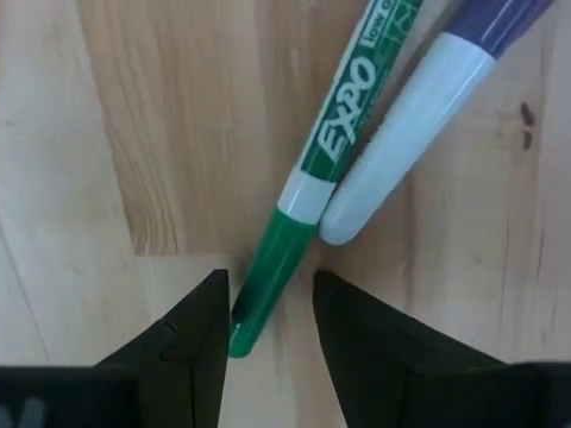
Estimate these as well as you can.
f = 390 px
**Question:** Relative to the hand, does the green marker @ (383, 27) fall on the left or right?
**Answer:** right

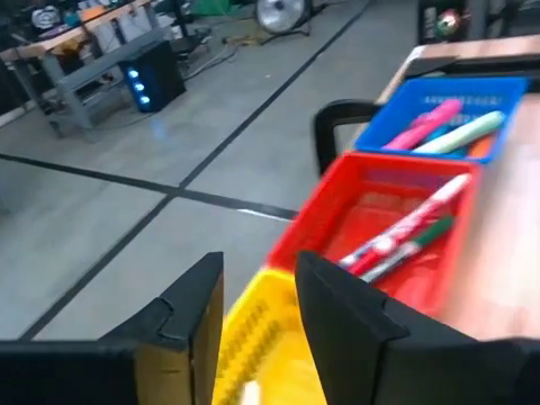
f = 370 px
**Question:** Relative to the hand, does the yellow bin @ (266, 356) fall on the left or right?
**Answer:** right

